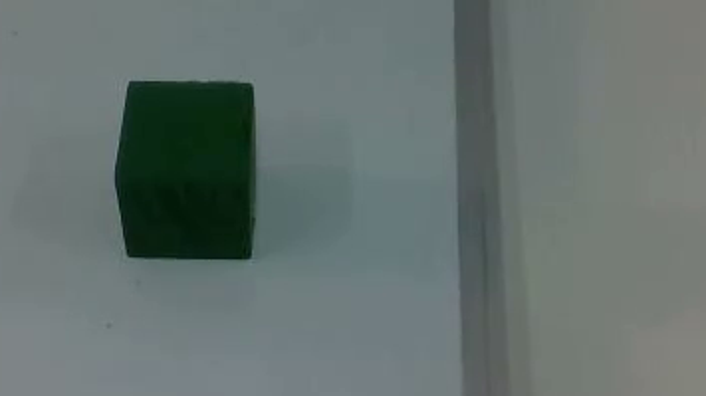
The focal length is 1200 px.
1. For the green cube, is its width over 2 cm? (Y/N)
Y.
